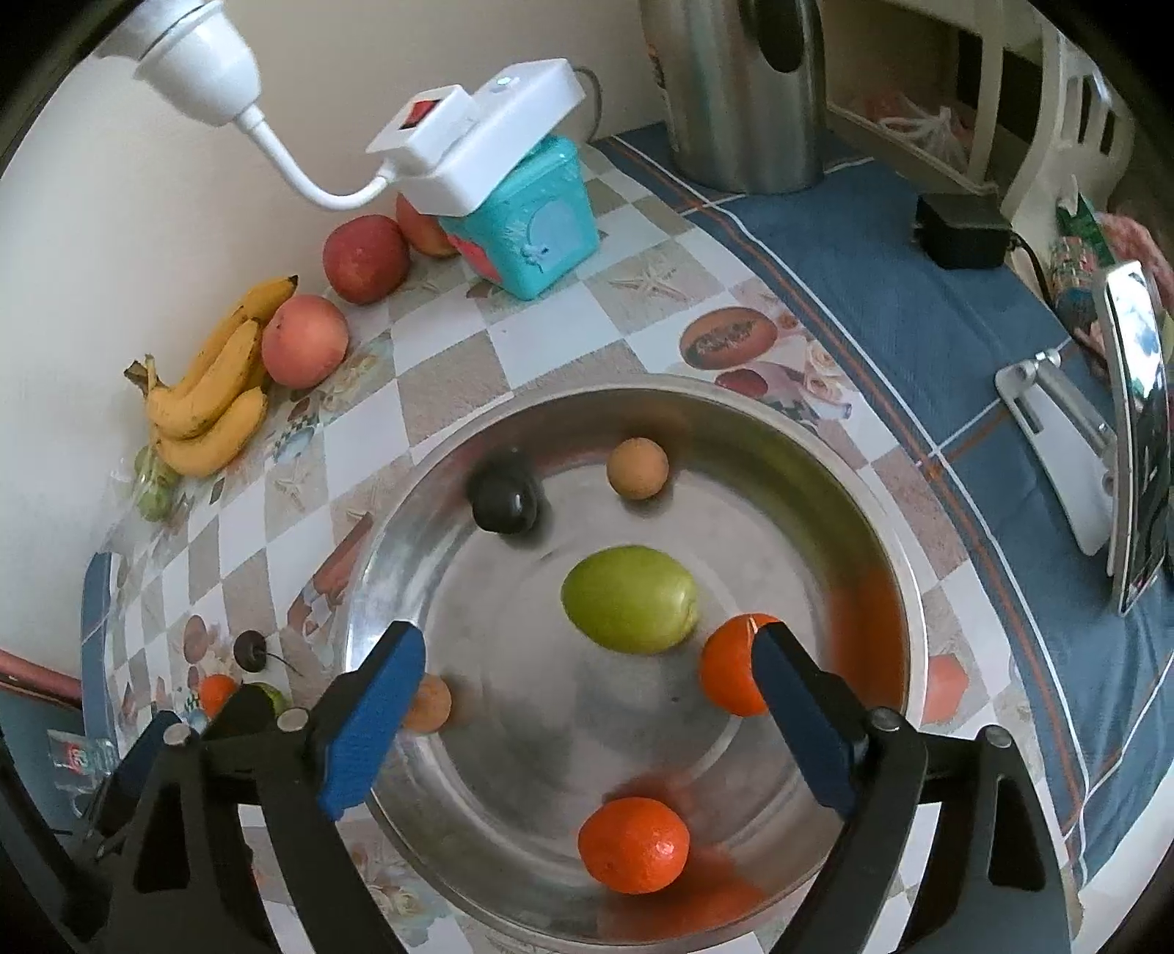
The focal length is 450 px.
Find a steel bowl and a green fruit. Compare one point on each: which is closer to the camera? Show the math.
Steel bowl: pixel (560, 723), depth ≈ 17.2 cm
Green fruit: pixel (629, 597), depth ≈ 14.8 cm
Comparison: 14.8 < 17.2
Answer: green fruit
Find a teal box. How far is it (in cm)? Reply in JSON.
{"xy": [532, 230], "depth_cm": 21.6}
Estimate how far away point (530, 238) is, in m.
0.220
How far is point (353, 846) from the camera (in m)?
0.169
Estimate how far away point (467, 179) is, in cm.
16.4
